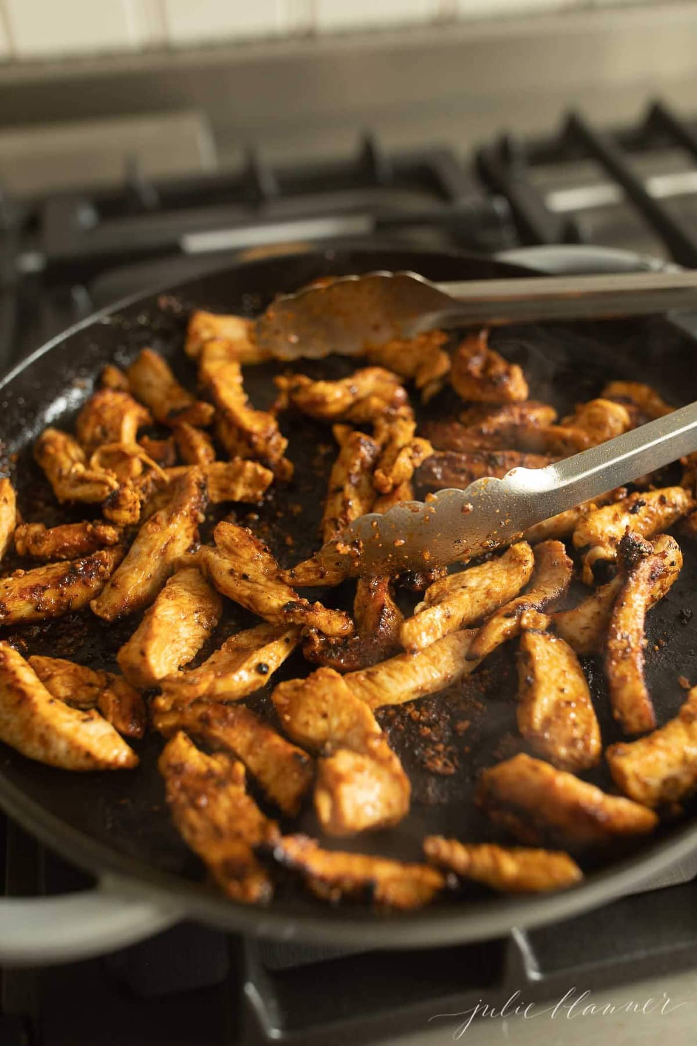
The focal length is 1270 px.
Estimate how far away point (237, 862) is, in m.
0.378
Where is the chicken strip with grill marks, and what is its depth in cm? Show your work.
Pixel: (557, 805)
Edges: (480, 787), (651, 831)
Apparent size = √((651 − 480)² + (831 − 787)²) = 177 px
Physical size ≈ 5.4 cm
Distance from the camera = focal length × physical size ÷ apparent size = 1270 × 5.4 ÷ 177 = 38.7 cm
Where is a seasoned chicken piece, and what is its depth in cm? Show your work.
Pixel: (632, 630)
Edges: (624, 730), (643, 540)
Apparent size = √((643 − 624)² + (730 − 540)²) = 191 px
Physical size ≈ 6.6 cm
Distance from the camera = focal length × physical size ÷ apparent size = 1270 × 6.6 ÷ 191 = 43.9 cm
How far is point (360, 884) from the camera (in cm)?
36.9
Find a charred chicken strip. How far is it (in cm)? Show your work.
Pixel: (218, 816)
Edges: (175, 737), (262, 899)
Apparent size = √((262 − 175)² + (899 − 737)²) = 184 px
Physical size ≈ 5.7 cm
Distance from the camera = focal length × physical size ÷ apparent size = 1270 × 5.7 ÷ 184 = 39.3 cm
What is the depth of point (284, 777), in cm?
40.5
